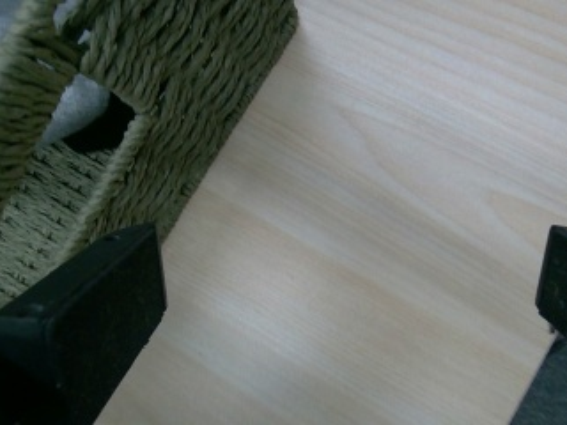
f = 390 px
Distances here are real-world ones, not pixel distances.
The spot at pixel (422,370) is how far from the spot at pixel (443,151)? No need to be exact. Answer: ~0.11 m
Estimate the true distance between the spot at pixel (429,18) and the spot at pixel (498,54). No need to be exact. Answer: ~0.04 m
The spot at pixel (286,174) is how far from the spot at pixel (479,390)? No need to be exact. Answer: ~0.14 m
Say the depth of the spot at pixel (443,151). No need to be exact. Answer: ~0.19 m
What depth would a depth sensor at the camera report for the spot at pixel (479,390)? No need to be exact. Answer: ~0.18 m
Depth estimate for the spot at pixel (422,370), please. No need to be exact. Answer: ~0.18 m
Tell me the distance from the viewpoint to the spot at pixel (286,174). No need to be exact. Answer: ~0.20 m
